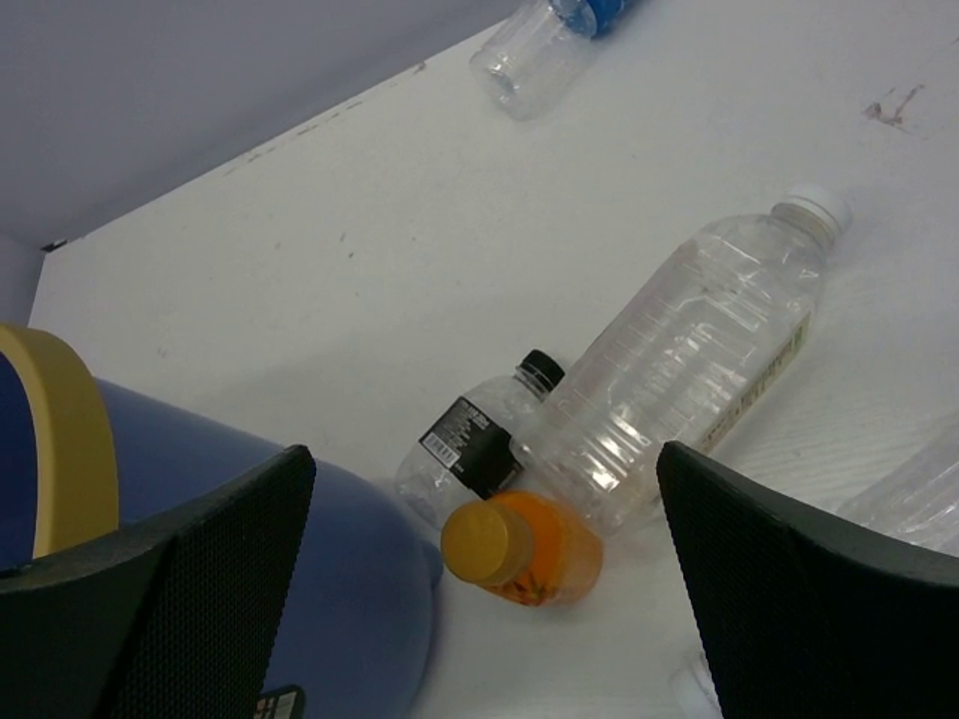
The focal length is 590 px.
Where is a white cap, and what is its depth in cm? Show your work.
Position in the image: (806, 195)
Edges: (793, 189), (849, 224)
Span in pixels = √((849 - 793)² + (224 - 189)²) = 66 px
Physical span ≈ 3.6 cm
Distance from the camera = focal length · physical span / span in pixels = 590 · 3.6 / 66 = 32.2 cm
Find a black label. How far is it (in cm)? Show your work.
Position in the image: (468, 442)
Edges: (440, 417), (509, 480)
Span in pixels = √((509 - 440)² + (480 - 417)²) = 93 px
Physical span ≈ 6.1 cm
Distance from the camera = focal length · physical span / span in pixels = 590 · 6.1 / 93 = 38.7 cm
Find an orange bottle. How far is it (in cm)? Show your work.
Position in the image: (517, 545)
Edges: (502, 597), (542, 498)
Span in pixels = √((542 - 502)² + (597 - 498)²) = 107 px
Physical span ≈ 5.6 cm
Distance from the camera = focal length · physical span / span in pixels = 590 · 5.6 / 107 = 30.9 cm
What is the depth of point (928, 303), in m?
0.34
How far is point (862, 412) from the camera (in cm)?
33.3
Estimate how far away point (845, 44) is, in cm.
40.8
